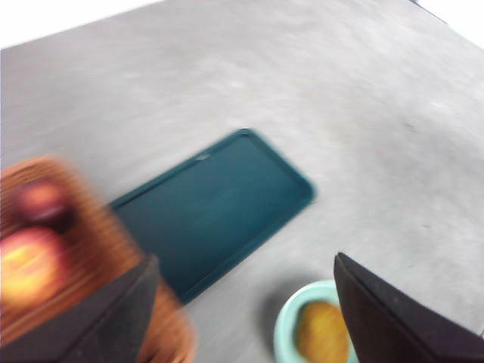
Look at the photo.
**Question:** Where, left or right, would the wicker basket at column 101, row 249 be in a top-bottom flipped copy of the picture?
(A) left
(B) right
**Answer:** (A)

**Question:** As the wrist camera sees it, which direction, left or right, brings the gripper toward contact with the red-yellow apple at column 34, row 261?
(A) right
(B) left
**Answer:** (B)

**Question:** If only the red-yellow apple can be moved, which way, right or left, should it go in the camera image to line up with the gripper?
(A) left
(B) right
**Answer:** (B)

